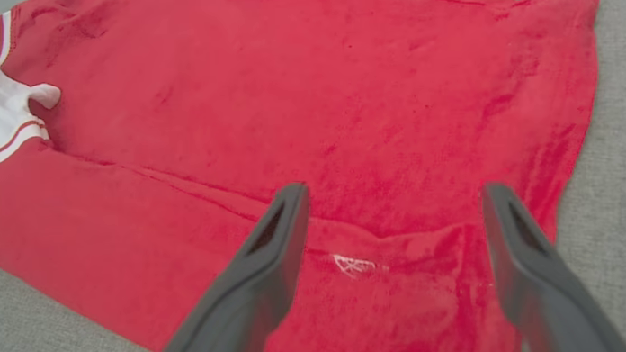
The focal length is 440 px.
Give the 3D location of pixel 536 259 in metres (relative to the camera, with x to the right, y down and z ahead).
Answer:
(0.042, 0.016, 0.077)

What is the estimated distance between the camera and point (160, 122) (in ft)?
0.920

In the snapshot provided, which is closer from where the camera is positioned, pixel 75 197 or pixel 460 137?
pixel 460 137

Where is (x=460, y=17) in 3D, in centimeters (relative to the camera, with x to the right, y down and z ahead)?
(8.6, -9.3, 24.4)

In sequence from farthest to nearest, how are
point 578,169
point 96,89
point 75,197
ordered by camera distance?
point 96,89 > point 75,197 > point 578,169

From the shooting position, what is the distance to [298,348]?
0.179 meters

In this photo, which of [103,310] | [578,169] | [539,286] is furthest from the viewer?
[103,310]

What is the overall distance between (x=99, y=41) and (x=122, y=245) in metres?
0.194

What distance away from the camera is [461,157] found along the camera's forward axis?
197 mm

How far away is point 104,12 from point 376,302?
329 mm

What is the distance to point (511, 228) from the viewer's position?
8.5 centimetres

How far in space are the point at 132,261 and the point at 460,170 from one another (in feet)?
0.541

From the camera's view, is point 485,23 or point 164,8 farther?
point 164,8

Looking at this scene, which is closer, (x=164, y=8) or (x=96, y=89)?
(x=96, y=89)

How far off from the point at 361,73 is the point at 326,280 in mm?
120

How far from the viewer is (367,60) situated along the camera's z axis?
0.250m

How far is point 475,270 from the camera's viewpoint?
16.7 cm

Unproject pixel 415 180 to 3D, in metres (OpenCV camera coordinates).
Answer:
(0.048, 0.002, 0.199)

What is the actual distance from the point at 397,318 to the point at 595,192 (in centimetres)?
10.0

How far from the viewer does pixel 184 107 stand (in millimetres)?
280

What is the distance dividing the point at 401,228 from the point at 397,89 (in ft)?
0.268

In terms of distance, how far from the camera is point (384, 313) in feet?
0.564

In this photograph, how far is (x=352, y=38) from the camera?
26.5 centimetres
